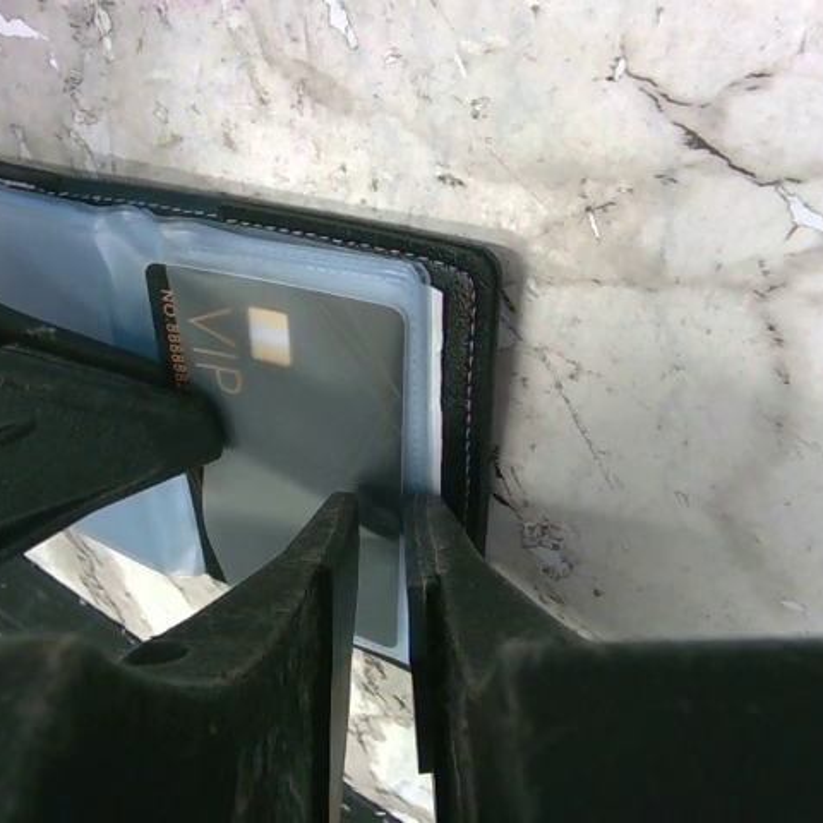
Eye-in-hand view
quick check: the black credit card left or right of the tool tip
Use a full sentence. To reach the black credit card, the hand has to go left.
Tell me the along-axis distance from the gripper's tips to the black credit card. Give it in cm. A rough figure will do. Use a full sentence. The fingertips would come level with the black credit card after a forward move of 2 centimetres.
